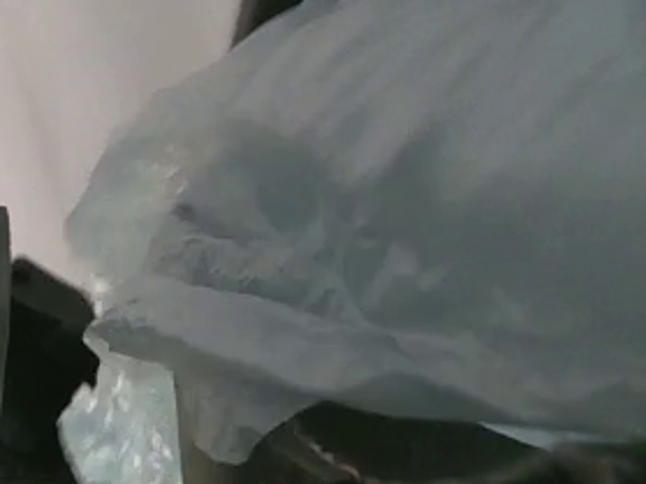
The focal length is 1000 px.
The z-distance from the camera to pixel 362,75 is 118 millimetres.
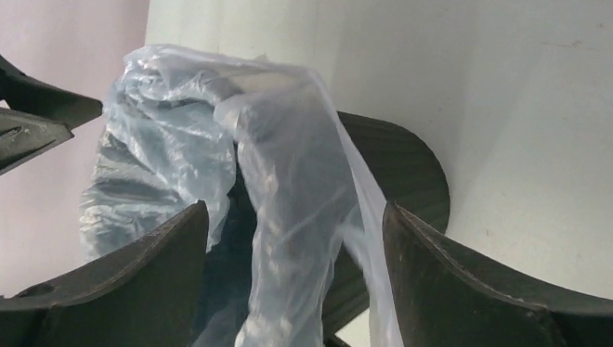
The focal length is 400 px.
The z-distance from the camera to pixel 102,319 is 68 millimetres.
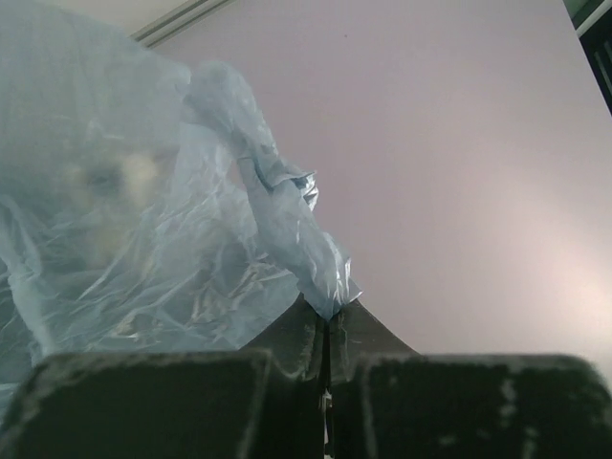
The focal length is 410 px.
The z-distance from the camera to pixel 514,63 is 727 millimetres.
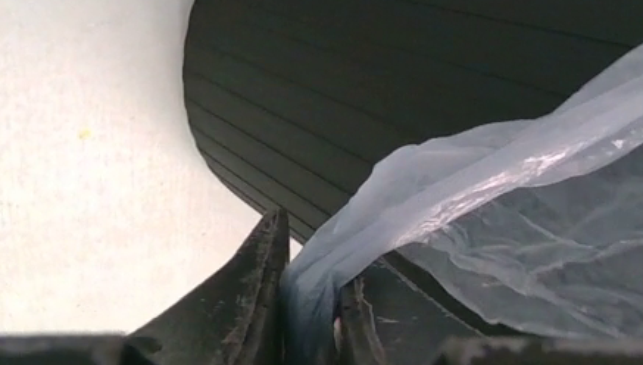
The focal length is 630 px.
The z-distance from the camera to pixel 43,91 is 238 millimetres.
